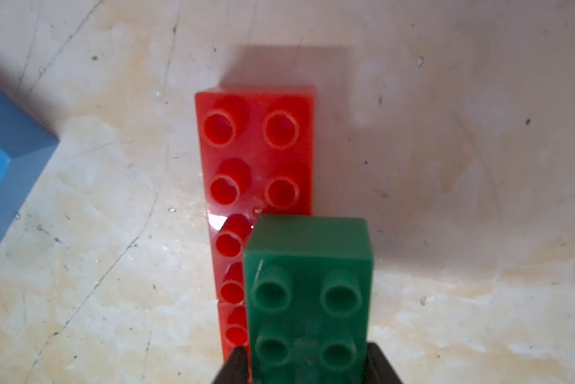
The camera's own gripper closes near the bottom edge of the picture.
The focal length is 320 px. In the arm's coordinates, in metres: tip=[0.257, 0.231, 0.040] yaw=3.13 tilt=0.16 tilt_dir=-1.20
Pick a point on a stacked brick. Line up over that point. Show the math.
Stacked brick: pixel (309, 325)
Spot straight below the gripper: (300, 369)
Gap right in the picture ≈ 0.003 m
Gap up in the picture ≈ 0.019 m
Picture right, in the arm's axes = (cos(yaw), sin(yaw)) = (cos(3.13), sin(3.13)) = (-1.000, 0.012)
Picture up, in the arm's axes = (-sin(yaw), cos(yaw)) = (-0.012, -1.000)
Move = gap right × picture right + gap up × picture up = 0.003 × (-1.000, 0.012) + 0.019 × (-0.012, -1.000) = (-0.003, -0.019) m
Target = tip + move = (0.257, 0.231) + (-0.003, -0.019) = (0.254, 0.212) m
Length of the move = √((-0.003)² + (-0.019)²) = 0.019 m
Already lined up (within 0.02 m)? 0.019 < 0.02, so yes
